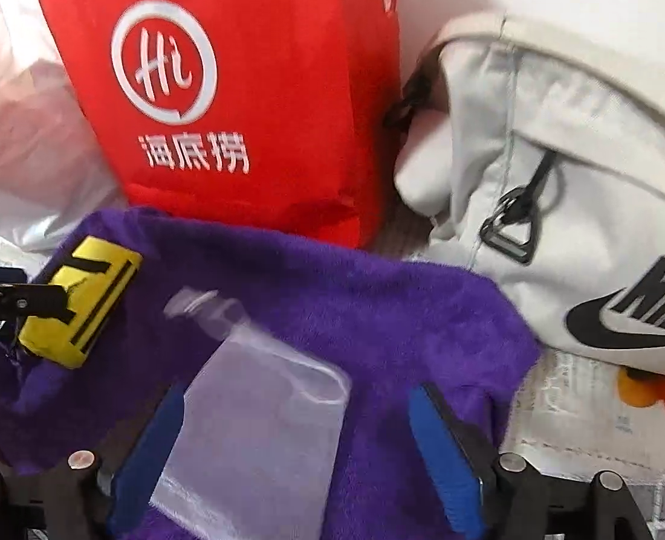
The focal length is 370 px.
Depth estimate for pixel (x=58, y=384), please. Use centimetres. No need to be exact. Just the number. Answer: 20
How far is pixel (x=405, y=168) from me, looking through this camera, in centimetres? No need to be exact. Just the number. Answer: 22
Using depth, how far is pixel (x=376, y=292) from pixel (x=405, y=168), in centimetres? No need to be exact. Just the number. Answer: 8
Is it the case that pixel (x=191, y=233) lies farther from the camera than pixel (x=448, y=328)? Return a boolean. Answer: True
Could you check which is nearer to the camera, pixel (x=301, y=12) or pixel (x=376, y=292)? Answer: pixel (x=301, y=12)
